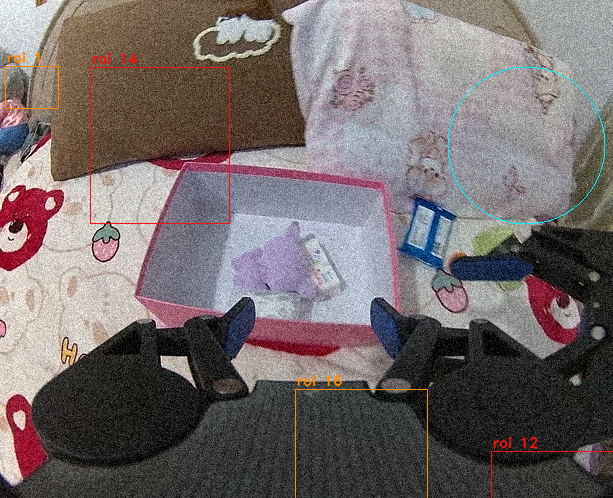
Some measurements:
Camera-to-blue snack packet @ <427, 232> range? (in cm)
45.6 centimeters

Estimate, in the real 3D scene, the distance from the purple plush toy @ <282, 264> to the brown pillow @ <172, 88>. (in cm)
36.5 centimeters

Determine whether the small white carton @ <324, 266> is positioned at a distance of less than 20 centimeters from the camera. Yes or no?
no

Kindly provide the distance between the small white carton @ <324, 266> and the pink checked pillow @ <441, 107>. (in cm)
33.2 centimeters

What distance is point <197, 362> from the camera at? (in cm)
6.7 centimeters

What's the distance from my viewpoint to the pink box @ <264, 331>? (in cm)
30.7 centimeters

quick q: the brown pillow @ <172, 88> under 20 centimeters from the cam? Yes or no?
no

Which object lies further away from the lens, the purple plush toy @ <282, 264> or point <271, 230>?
point <271, 230>

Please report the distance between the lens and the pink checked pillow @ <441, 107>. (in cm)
41.7 centimeters

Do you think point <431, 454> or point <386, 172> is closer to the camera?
point <431, 454>

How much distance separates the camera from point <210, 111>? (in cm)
45.3 centimeters

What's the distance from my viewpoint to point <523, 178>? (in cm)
45.5 centimeters

